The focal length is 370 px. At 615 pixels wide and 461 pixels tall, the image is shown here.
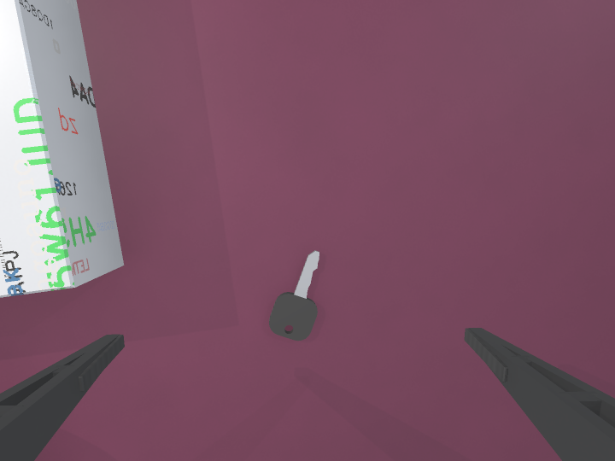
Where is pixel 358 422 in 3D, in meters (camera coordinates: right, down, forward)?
(0.024, 0.090, 0.172)

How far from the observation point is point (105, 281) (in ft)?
0.515

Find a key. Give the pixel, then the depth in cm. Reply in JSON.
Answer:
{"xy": [296, 306], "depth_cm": 16.1}

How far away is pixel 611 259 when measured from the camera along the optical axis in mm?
173

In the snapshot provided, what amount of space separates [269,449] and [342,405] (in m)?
0.039

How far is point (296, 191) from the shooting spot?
159 millimetres

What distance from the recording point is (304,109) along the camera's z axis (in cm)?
15.6

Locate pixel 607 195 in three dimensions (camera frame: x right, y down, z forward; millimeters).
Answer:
(139, -16, 170)

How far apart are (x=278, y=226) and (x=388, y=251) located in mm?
50

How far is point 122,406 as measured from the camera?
0.535 ft

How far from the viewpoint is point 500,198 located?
0.167m

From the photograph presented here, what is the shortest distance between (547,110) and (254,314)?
15.9cm

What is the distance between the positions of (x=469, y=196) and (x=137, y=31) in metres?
0.157

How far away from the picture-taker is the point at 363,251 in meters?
0.164

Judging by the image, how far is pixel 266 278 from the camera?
0.532 ft
